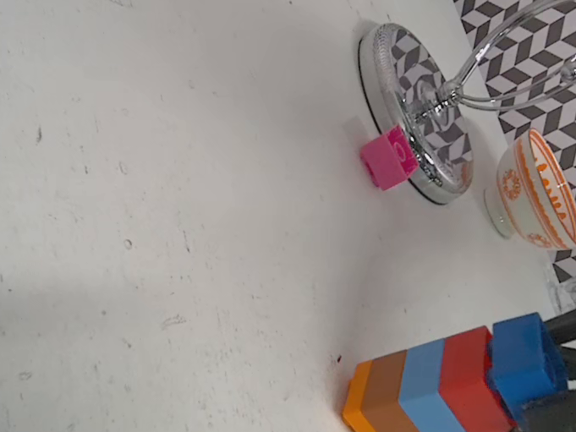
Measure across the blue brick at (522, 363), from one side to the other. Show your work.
True span ≈ 3.0 cm
Opposite edges: (491, 382), (555, 345)
Apparent span = √((555 - 491)² + (382 - 345)²) = 74 px
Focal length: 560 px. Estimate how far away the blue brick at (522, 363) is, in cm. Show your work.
Depth = focal length × true span / apparent span = 560 × 3.0 / 74 = 22.7 cm
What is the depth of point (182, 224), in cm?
23.8
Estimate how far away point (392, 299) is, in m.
0.35
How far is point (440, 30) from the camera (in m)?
0.67
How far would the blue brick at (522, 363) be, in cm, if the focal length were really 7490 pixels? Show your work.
Depth = focal length × true span / apparent span = 7490 × 3.0 / 74 = 303.6 cm
